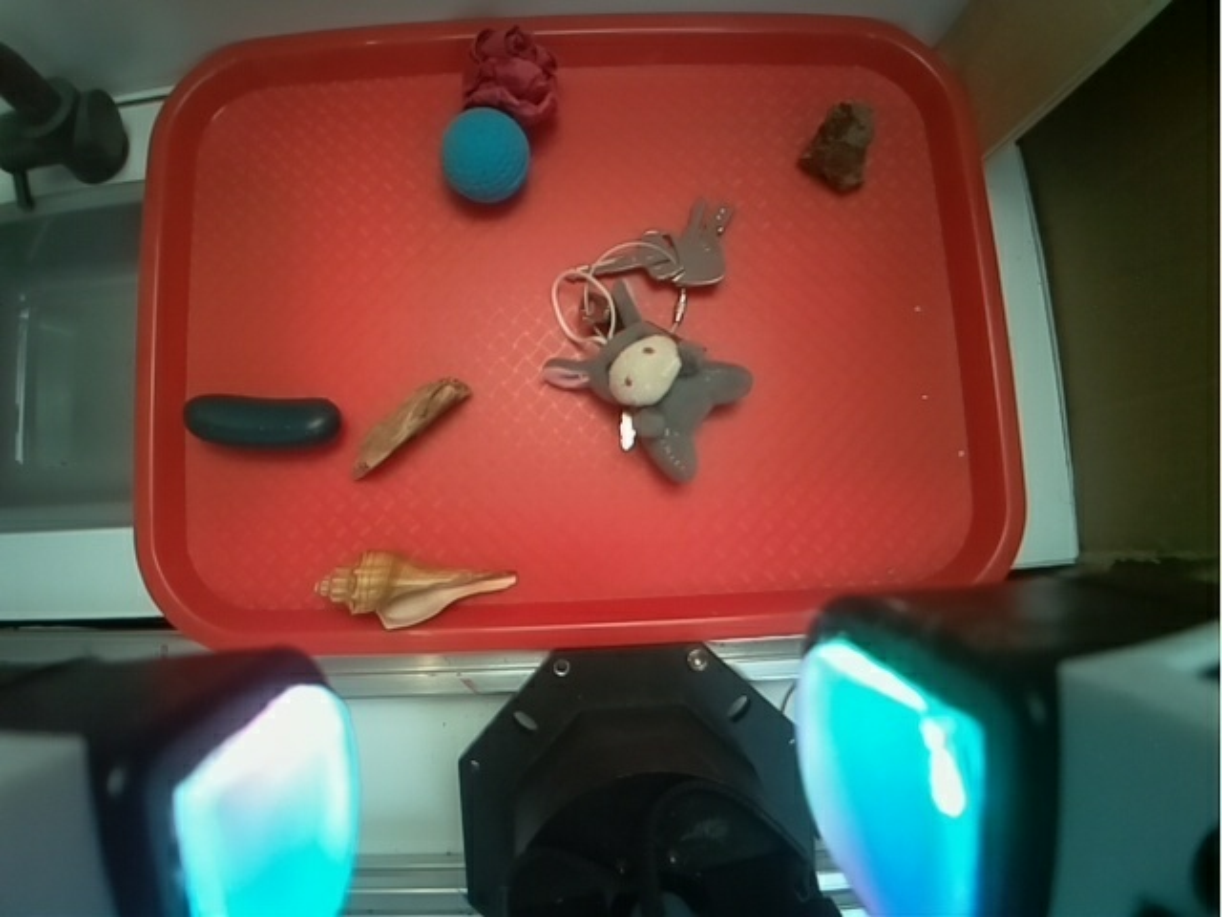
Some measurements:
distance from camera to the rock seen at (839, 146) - 29.0 centimetres
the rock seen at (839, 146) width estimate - 2.9 centimetres
